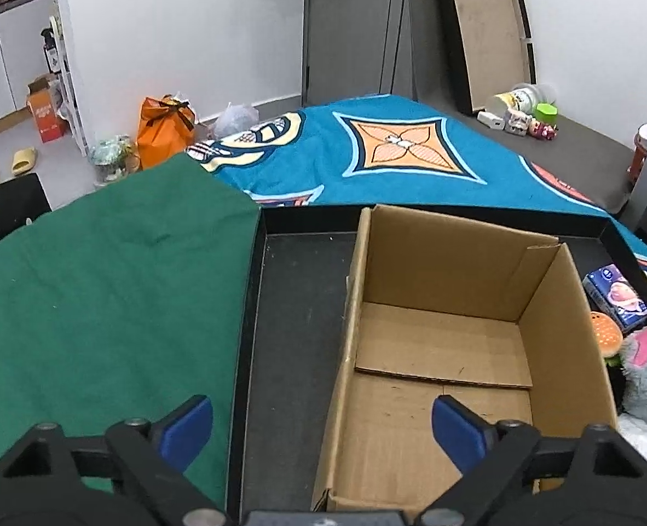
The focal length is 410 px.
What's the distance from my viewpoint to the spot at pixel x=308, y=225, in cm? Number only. 40.0
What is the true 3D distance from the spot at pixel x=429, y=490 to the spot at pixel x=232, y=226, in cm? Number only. 31.0
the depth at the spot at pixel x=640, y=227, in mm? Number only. 767
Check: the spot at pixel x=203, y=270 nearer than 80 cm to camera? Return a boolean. True
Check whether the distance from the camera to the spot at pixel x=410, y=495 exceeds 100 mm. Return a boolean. True
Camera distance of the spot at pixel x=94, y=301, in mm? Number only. 337
